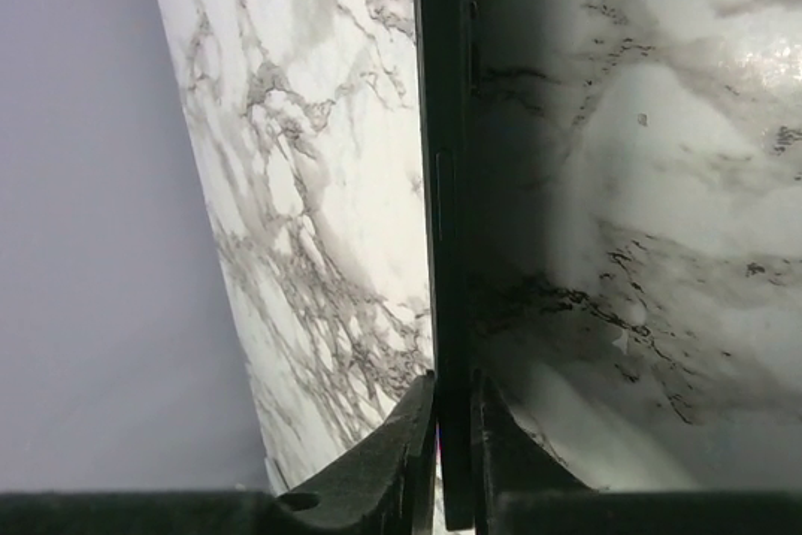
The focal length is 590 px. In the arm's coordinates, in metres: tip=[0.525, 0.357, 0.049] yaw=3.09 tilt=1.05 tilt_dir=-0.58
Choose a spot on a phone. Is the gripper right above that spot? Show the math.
Phone: at (444, 172)
Spot straight below the gripper: (538, 358)
Error right in the image ≈ 0.007 m (measured in the arm's xy plane; from this camera angle, the point appears left of the landing spot)
Error up in the image ≈ 0.055 m
Image right, in the arm's axes = (cos(yaw), sin(yaw)) = (cos(3.09), sin(3.09)) = (-0.999, 0.052)
Image up, in the arm's axes = (-sin(yaw), cos(yaw)) = (-0.052, -0.999)
Move = error right × image right + error up × image up = 0.007 × (-0.999, 0.052) + 0.055 × (-0.052, -0.999) = (-0.010, -0.055) m
Goal = tip + move = (0.525, 0.357) + (-0.010, -0.055) = (0.515, 0.302) m
Distance to move = √((-0.010)² + (-0.055)²) = 0.056 m
Lined up (within 0.02 m)? 0.056 ≥ 0.02, so no
